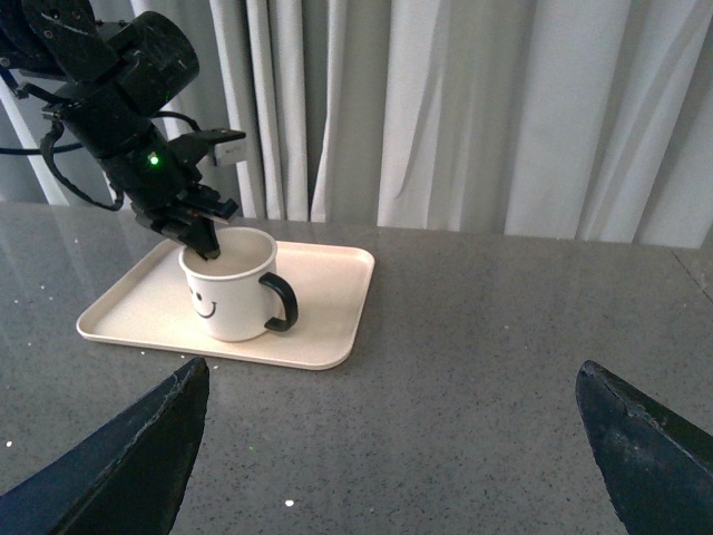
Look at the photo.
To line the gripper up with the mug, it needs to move 0.123 m to the left.
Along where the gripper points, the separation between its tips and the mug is 0.282 m.
